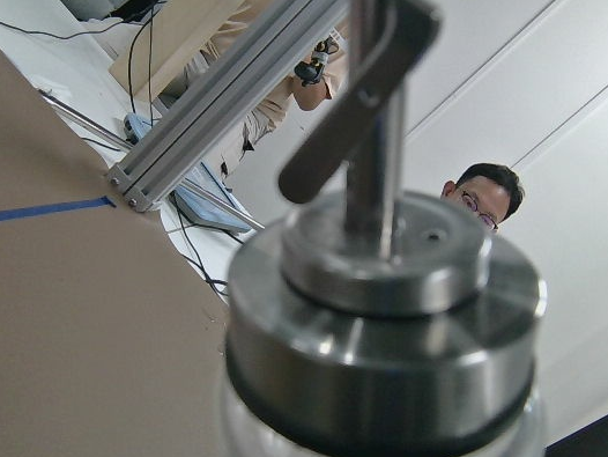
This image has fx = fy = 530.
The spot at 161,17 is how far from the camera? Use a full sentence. Measured from the camera, the spot at 161,17 is 126.7 centimetres away.
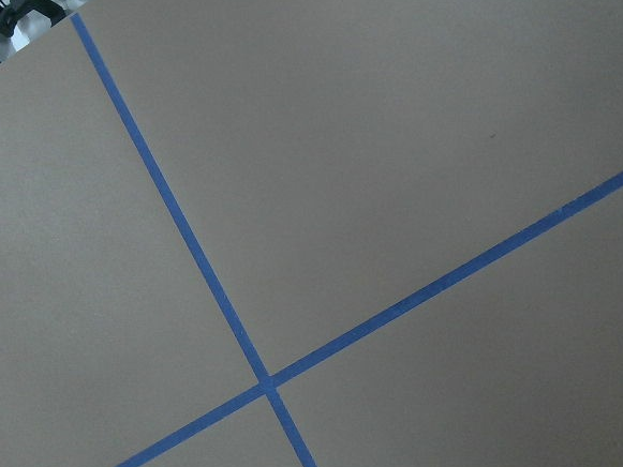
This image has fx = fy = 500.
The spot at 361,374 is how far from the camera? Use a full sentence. Measured from the camera, the spot at 361,374 is 39.3 centimetres away.
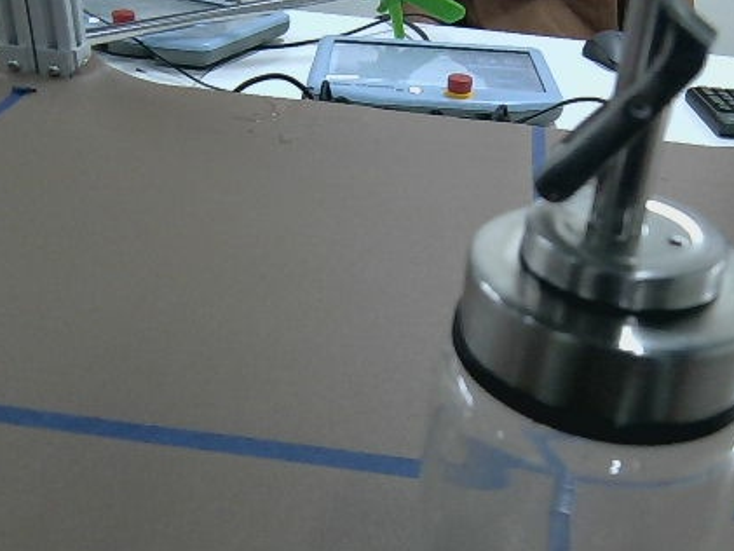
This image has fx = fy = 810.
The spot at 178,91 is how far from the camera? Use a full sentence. Measured from the camera, the spot at 178,91 is 66.9 centimetres away.
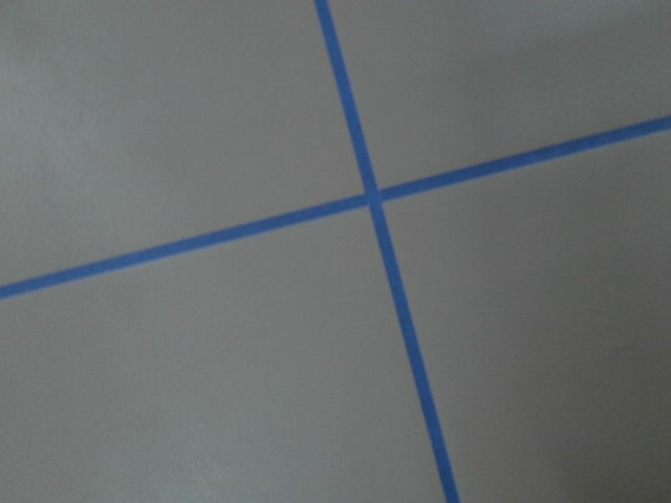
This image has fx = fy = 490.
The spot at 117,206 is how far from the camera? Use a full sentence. Measured from the camera, the spot at 117,206 is 37.3 centimetres away.
